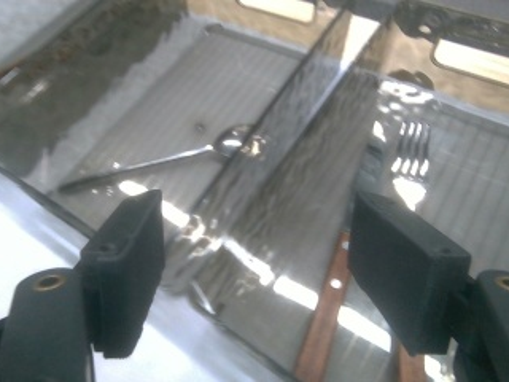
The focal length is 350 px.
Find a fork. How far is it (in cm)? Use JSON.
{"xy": [409, 169], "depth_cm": 26.5}
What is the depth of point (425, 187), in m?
0.26
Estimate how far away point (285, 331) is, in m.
0.22
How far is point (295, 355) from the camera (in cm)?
20.9
